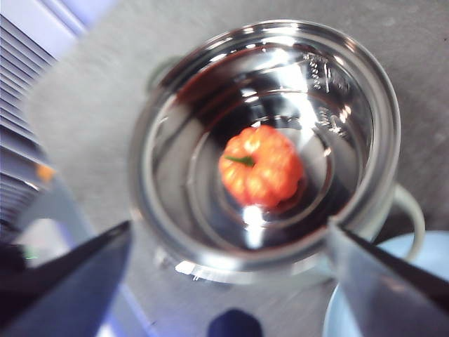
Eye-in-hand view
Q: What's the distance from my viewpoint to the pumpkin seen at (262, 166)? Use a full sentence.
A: In camera coordinates, the pumpkin seen at (262, 166) has a depth of 28.9cm.
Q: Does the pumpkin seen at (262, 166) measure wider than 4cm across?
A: Yes.
